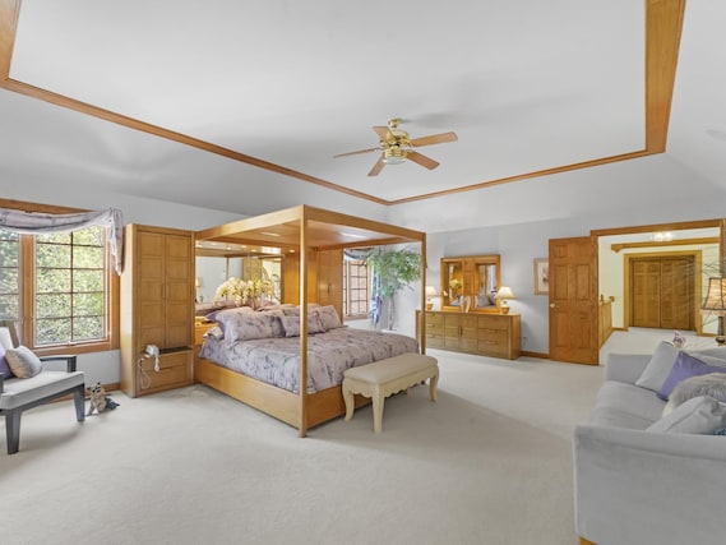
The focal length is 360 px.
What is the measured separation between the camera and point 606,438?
5.29 ft

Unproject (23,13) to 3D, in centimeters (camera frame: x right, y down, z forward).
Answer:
(-202, -154, 206)

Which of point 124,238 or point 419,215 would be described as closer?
point 124,238

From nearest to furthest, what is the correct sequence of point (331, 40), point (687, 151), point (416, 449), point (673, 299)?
point (331, 40) < point (416, 449) < point (687, 151) < point (673, 299)

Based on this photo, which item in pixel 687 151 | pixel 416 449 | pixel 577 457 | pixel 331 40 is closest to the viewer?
pixel 577 457

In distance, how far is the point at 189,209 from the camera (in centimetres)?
503

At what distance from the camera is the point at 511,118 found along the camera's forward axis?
145 inches

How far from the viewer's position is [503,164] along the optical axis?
5.06 metres

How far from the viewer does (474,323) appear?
6.63m

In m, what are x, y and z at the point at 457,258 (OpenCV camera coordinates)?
(1.84, -0.28, 7.26)

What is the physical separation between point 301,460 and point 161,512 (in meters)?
0.96

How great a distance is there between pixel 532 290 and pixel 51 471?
6672mm

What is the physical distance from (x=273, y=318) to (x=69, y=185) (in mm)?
2782

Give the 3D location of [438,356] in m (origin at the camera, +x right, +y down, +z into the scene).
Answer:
(1.31, 1.48, 6.48)

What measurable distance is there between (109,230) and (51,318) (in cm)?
118

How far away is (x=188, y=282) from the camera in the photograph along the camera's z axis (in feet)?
15.1

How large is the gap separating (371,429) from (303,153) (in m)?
3.21

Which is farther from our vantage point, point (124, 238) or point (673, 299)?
point (673, 299)

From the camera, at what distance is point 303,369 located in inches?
124

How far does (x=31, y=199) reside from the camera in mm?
3713

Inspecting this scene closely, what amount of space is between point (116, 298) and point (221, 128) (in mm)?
2506

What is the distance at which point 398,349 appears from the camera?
4.34 m

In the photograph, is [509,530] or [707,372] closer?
[509,530]
